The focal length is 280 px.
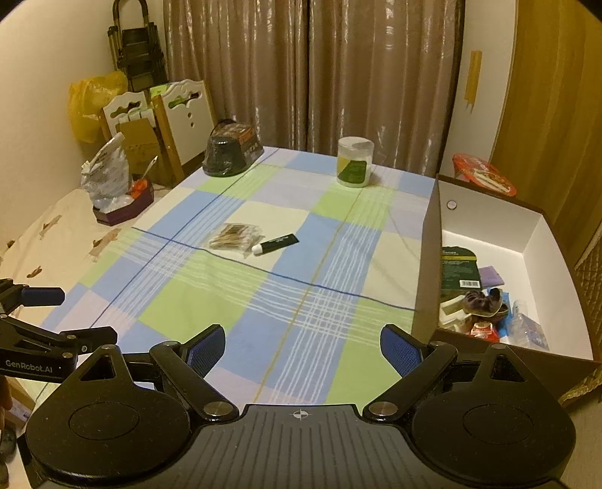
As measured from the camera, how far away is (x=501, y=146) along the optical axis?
22.19 inches

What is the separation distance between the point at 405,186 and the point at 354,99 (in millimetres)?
1031

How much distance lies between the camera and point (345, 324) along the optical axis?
369mm

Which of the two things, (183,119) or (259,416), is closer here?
(259,416)

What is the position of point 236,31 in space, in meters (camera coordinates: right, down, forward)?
(-0.381, -1.364, 1.230)

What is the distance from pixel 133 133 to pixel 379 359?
4.459 ft

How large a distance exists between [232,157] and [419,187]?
46.9cm

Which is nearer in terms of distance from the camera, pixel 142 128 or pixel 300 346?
pixel 300 346

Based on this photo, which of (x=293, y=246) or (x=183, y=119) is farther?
(x=183, y=119)

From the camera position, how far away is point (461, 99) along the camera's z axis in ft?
3.170

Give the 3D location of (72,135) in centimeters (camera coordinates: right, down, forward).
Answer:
(-135.4, -74.3, 114.0)

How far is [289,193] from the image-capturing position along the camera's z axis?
608 mm

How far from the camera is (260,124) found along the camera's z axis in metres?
1.626

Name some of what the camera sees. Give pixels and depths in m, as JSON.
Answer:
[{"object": "red lid", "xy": [484, 177], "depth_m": 0.510}, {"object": "tube", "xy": [275, 243], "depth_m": 0.480}, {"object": "swabs", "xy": [235, 236], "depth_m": 0.474}]

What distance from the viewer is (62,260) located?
858 millimetres

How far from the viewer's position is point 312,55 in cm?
123.1

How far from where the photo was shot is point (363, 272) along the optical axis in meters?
0.438

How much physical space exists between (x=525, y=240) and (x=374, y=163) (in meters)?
1.276
